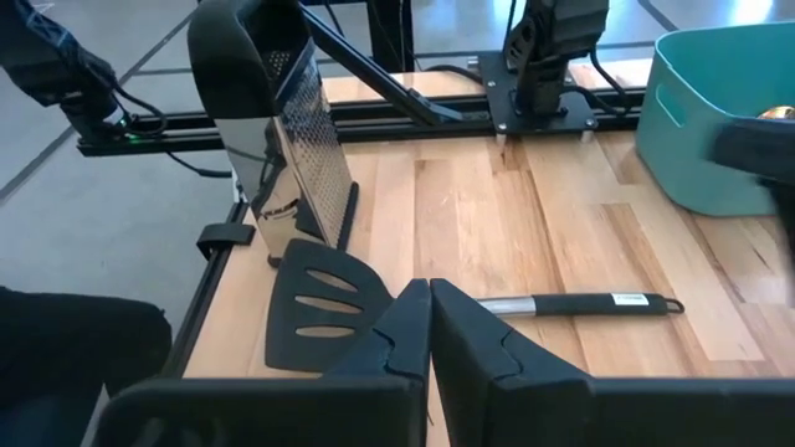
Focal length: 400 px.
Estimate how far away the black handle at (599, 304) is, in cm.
34.5
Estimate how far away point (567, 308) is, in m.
0.335
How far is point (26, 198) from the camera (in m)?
1.856
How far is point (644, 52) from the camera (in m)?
2.323
